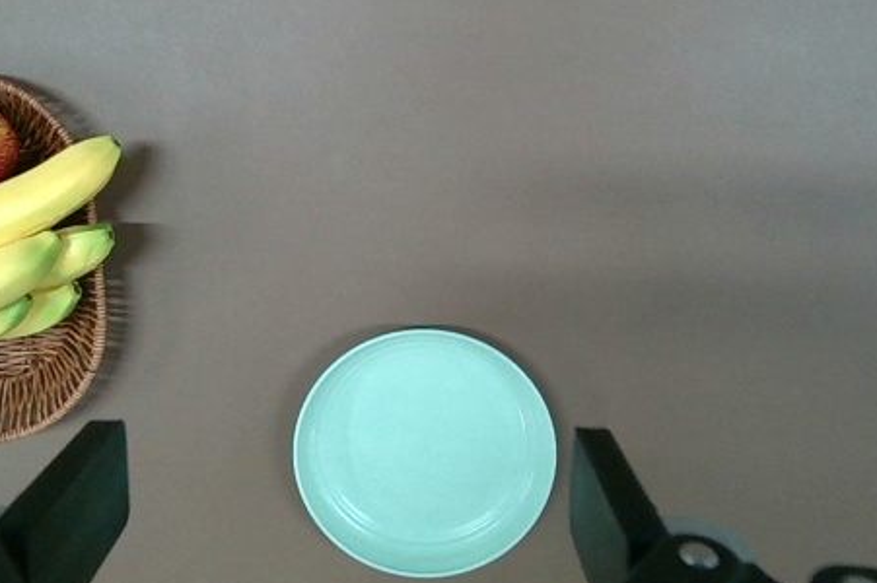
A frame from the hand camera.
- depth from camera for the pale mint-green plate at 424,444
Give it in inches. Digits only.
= 23.2
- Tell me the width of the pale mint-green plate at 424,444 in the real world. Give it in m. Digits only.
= 0.199
